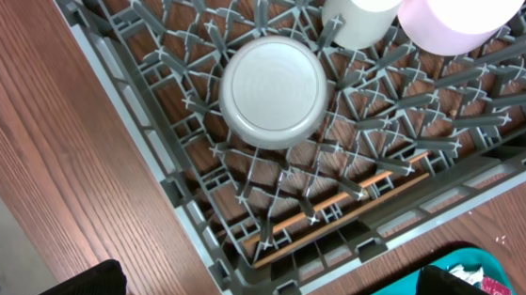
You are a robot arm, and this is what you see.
The lateral correction needed for the grey dish rack at (x=517, y=153) is to the right.
The approach-axis offset between the TCP and the grey dish rack at (x=517, y=153) is 23.4cm.
